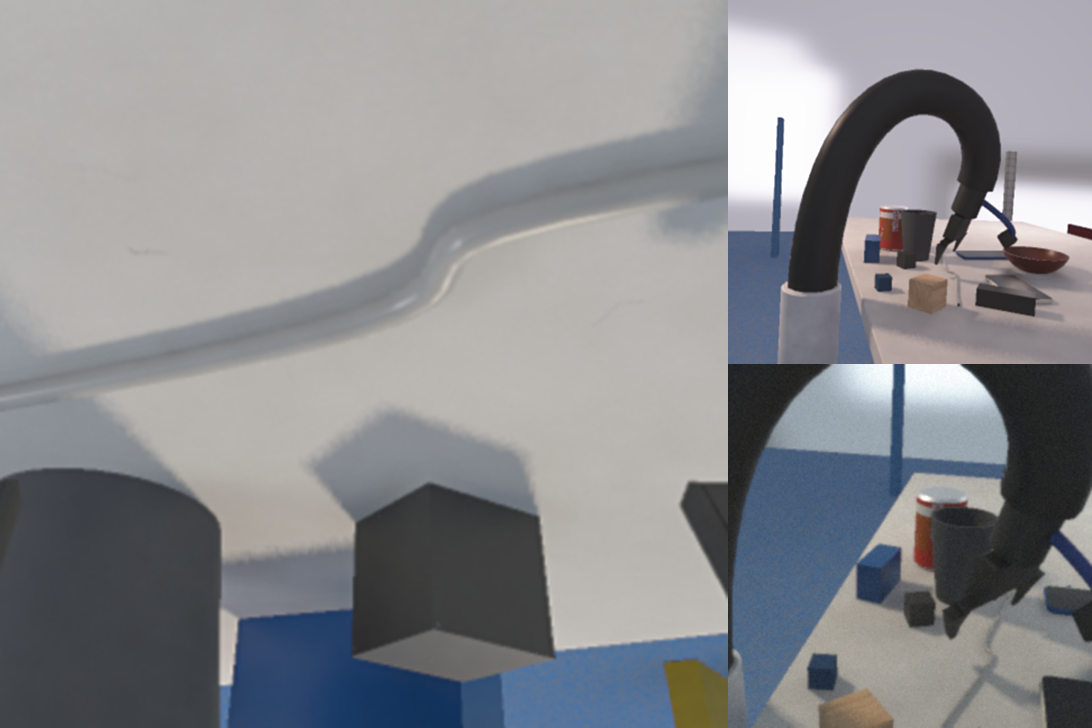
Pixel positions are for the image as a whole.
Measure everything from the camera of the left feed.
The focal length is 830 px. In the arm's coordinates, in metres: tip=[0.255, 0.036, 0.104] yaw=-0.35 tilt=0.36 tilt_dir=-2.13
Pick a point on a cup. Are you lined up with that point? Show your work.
Cup: pixel (91, 663)
Spot straight below the gripper: (354, 326)
Error right in the picture ≈ -0.046 m
Error up in the picture ≈ -0.061 m
Picture right, in the arm's axes = (cos(yaw), sin(yaw)) = (cos(-0.35), sin(-0.35)) = (0.939, -0.343)
Picture up, in the arm's axes = (-sin(yaw), cos(yaw)) = (0.343, 0.939)
Move = error right · picture right + error up · picture up = -0.046 · (0.939, -0.343) + (-0.061) · (0.343, 0.939) = (-0.064, -0.042) m
New position = tip + move = (0.255, 0.036) + (-0.064, -0.042) = (0.191, -0.006) m
Length of the move = √((-0.064)² + (-0.042)²) = 0.077 m
Lined up (within 0.02 m)? 0.077 ≥ 0.02, so no
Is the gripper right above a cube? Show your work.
Cube: pixel (450, 586)
Spot straight below the gripper: (354, 326)
Error right in the picture ≈ 0.023 m
Error up in the picture ≈ -0.060 m
Picture right, in the arm's axes = (cos(yaw), sin(yaw)) = (cos(-0.35), sin(-0.35)) = (0.939, -0.343)
Picture up, in the arm's axes = (-sin(yaw), cos(yaw)) = (0.343, 0.939)
Move = error right · picture right + error up · picture up = 0.023 · (0.939, -0.343) + (-0.060) · (0.343, 0.939) = (0.001, -0.064) m
New position = tip + move = (0.255, 0.036) + (0.001, -0.064) = (0.256, -0.028) m
Length of the move = √(0.001² + (-0.064)²) = 0.064 m
Lined up (within 0.02 m)? 0.064 ≥ 0.02, so no
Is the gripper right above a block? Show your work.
Block: pixel (358, 726)
Spot straight below the gripper: (354, 326)
Error right in the picture ≈ 0.012 m
Error up in the picture ≈ -0.152 m
Picture right, in the arm's axes = (cos(yaw), sin(yaw)) = (cos(-0.35), sin(-0.35)) = (0.939, -0.343)
Picture up, in the arm's axes = (-sin(yaw), cos(yaw)) = (0.343, 0.939)
Move = error right · picture right + error up · picture up = 0.012 · (0.939, -0.343) + (-0.152) · (0.343, 0.939) = (-0.041, -0.147) m
New position = tip + move = (0.255, 0.036) + (-0.041, -0.147) = (0.214, -0.111) m
Length of the move = √((-0.041)² + (-0.147)²) = 0.153 m
Lined up (within 0.02 m)? 0.153 ≥ 0.02, so no
